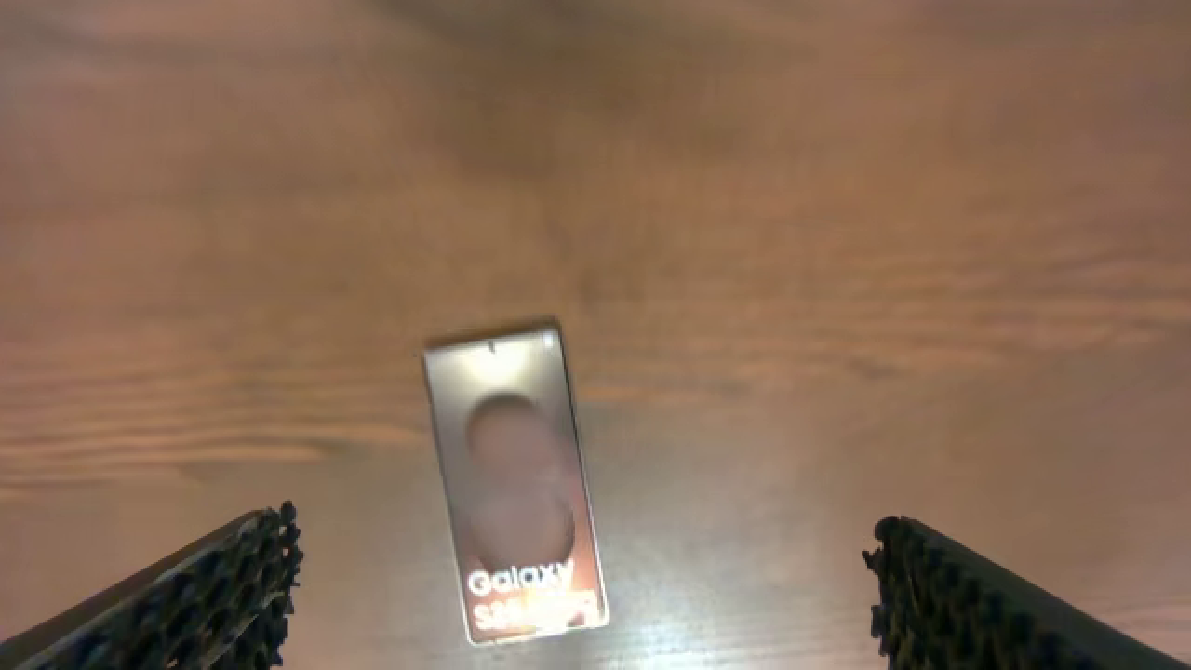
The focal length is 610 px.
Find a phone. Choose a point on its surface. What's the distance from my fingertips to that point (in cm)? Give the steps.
Where the fingertips would meet: at (594, 549), depth ≈ 9.5 cm
Phone: at (497, 380), depth ≈ 33.3 cm
Forward = object depth - fingertip depth = 33.3 - 9.5 = 23.8 cm
Right of the fingertips ≈ -5.5 cm
Down from the fingertips ≈ -0.9 cm
Total distance = sqrt(forward^2 + right^2 + down^2) = sqrt(23.8^2 + (-5.5)^2 + (-0.9)^2) = 24.4 cm
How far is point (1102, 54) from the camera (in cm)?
36.2
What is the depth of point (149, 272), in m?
0.326
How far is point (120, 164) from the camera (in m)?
0.325
